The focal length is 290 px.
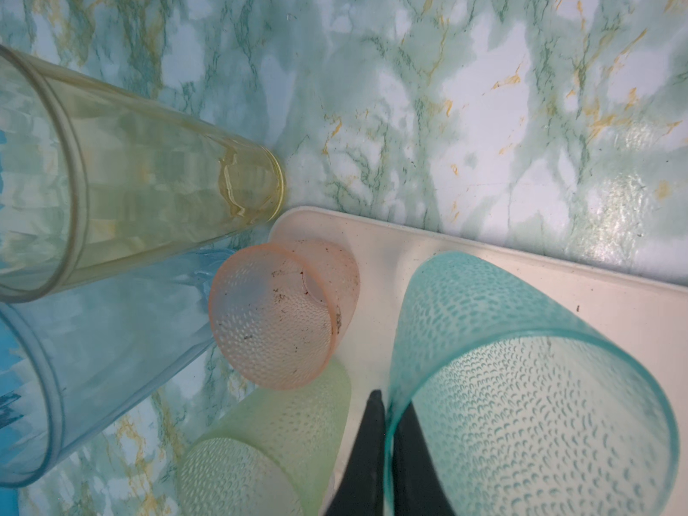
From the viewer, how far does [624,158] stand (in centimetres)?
14.8

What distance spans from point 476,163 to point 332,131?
10.5cm

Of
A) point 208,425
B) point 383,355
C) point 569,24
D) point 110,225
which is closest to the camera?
point 110,225

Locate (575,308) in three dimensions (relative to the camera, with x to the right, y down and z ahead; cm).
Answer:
(15.2, 3.2, 17.1)

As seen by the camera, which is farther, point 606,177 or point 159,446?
point 159,446

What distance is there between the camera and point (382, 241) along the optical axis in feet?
0.689

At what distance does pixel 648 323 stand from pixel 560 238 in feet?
0.238

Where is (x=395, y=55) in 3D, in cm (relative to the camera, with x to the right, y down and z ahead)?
(3.5, -12.8, 18.5)

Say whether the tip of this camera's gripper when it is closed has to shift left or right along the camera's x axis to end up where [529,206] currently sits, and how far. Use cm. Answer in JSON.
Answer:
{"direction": "right", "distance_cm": 10.8}

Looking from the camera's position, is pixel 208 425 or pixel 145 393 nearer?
pixel 145 393

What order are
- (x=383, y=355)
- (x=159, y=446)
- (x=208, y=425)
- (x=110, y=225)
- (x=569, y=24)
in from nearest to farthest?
(x=110, y=225) < (x=569, y=24) < (x=383, y=355) < (x=208, y=425) < (x=159, y=446)

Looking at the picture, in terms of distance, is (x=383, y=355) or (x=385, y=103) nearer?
(x=385, y=103)

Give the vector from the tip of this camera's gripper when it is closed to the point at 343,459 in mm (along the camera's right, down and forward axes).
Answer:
(-12, 115, 165)

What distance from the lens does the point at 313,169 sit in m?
0.223

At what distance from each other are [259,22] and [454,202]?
19.0 centimetres

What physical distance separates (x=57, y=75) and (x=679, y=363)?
33.0 centimetres

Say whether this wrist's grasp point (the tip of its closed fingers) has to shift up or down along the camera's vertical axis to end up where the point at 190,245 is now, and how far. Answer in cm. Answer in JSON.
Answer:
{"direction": "up", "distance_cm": 5.2}

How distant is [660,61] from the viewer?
0.133 meters

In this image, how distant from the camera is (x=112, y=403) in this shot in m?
0.152

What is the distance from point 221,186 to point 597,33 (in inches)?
9.03

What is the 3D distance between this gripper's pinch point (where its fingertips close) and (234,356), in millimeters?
108

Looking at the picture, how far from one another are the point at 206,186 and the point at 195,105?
13.7cm

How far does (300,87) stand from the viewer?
214 mm

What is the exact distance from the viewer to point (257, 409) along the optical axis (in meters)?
0.171

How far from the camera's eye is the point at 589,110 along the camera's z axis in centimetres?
15.0

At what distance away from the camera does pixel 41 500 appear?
1.412ft

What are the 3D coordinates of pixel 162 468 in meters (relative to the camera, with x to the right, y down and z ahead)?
(-0.184, 0.204, 0.349)
